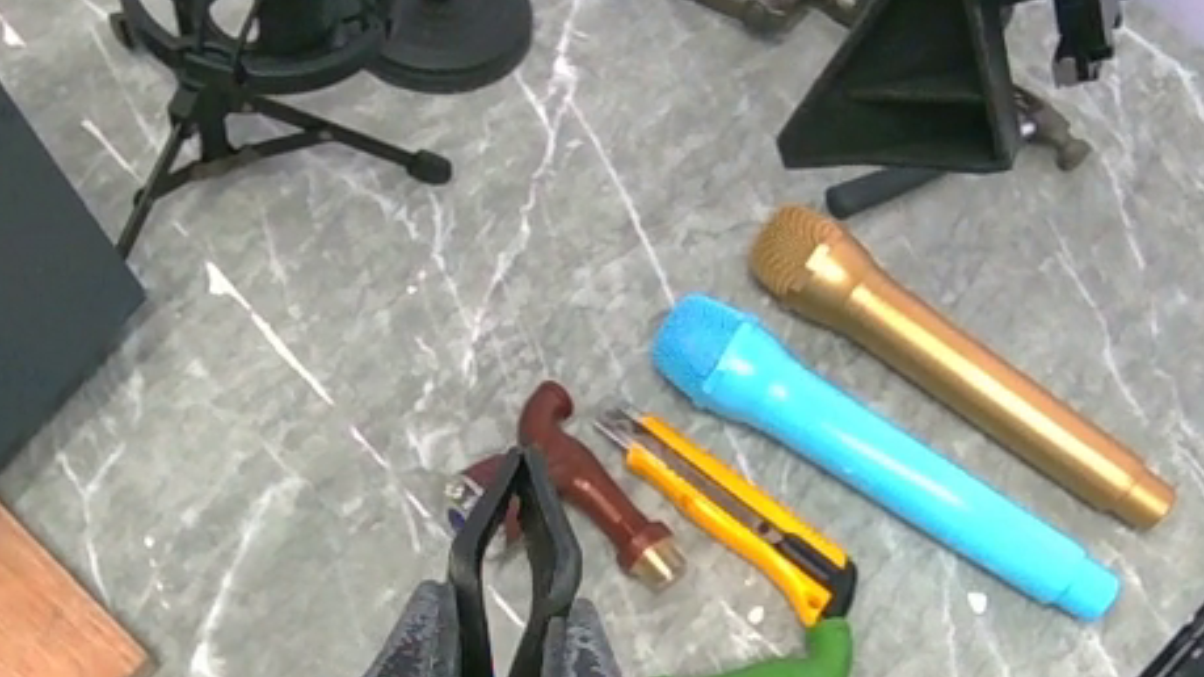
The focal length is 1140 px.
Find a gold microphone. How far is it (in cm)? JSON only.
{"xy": [819, 271], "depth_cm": 54.3}
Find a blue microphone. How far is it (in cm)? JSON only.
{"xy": [727, 363], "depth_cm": 50.7}
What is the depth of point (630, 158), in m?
0.61
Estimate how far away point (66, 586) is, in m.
0.45
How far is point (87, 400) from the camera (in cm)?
50.3
